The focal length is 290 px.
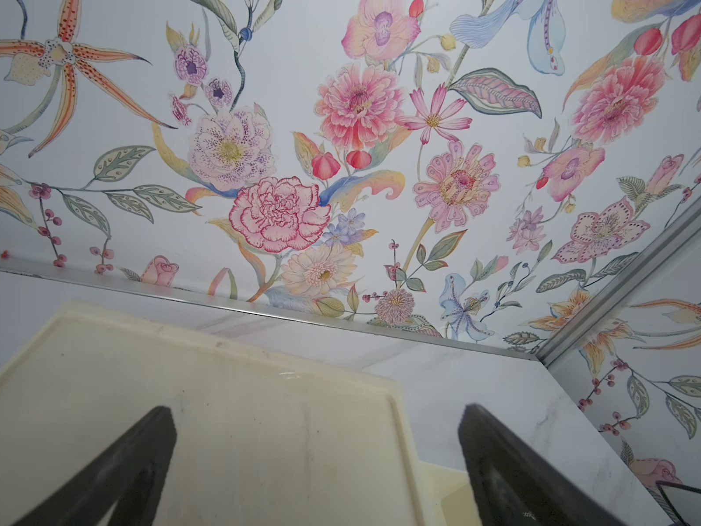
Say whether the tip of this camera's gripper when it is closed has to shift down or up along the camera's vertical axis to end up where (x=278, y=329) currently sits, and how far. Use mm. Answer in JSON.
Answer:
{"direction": "down", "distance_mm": 56}

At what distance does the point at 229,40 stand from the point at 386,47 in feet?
0.635

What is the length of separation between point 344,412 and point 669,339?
79.7 cm

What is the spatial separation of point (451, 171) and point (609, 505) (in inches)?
21.64

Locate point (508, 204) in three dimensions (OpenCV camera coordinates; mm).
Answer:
(281, -99, 566)

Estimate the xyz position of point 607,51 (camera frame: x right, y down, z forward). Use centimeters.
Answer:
(35.7, -27.8, 45.0)

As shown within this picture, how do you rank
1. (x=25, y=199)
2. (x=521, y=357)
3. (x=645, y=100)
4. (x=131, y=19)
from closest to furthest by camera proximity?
(x=131, y=19) → (x=25, y=199) → (x=645, y=100) → (x=521, y=357)

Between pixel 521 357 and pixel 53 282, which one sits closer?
pixel 53 282

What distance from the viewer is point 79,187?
1.204ft

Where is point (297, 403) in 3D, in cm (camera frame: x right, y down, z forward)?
(-2.9, 7.0, 15.7)

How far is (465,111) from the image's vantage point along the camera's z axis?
17.77 inches

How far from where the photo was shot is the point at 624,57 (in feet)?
1.504

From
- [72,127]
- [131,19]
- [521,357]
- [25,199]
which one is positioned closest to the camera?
[131,19]

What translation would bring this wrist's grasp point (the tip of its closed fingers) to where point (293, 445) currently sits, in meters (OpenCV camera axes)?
(-0.018, 0.033, 0.044)

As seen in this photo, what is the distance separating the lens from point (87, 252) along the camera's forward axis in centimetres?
41.4

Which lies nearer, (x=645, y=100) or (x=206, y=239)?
(x=206, y=239)

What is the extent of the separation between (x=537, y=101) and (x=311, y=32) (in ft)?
1.141

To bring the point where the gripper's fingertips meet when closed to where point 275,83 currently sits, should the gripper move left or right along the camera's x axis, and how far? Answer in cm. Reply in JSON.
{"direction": "left", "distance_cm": 8.7}

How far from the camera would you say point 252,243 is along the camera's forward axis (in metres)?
0.479

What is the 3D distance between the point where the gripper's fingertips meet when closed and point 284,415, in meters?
0.062

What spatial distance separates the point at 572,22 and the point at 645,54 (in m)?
0.135

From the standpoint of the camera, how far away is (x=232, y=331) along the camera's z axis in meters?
0.443

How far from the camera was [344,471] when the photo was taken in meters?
0.142

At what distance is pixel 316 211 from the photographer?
1.572ft

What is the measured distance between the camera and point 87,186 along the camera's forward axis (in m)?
0.369

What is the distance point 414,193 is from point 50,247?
0.575 meters

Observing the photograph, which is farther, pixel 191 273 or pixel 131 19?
pixel 191 273
